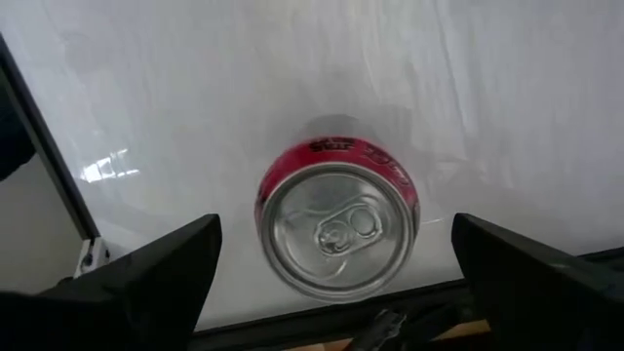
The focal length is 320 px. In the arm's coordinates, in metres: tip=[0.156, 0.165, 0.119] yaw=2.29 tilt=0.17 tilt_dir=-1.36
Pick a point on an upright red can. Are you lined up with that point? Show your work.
Upright red can: pixel (337, 229)
Going straight down, the gripper lands at: (342, 215)
Error right in the image ≈ -0.002 m
Error up in the image ≈ -0.005 m
Image right, in the arm's axes = (cos(yaw), sin(yaw)) = (cos(2.29), sin(2.29)) = (-0.659, 0.752)
Image up, in the arm's axes = (-sin(yaw), cos(yaw)) = (-0.752, -0.659)
Move = error right × image right + error up × image up = -0.002 × (-0.659, 0.752) + (-0.005) × (-0.752, -0.659) = (0.005, 0.002) m
Target = tip + move = (0.156, 0.165) + (0.005, 0.002) = (0.161, 0.167) m
Distance to move = √(0.005² + 0.002²) = 0.005 m
Lined up (within 0.02 m)? 0.005 < 0.02, so yes
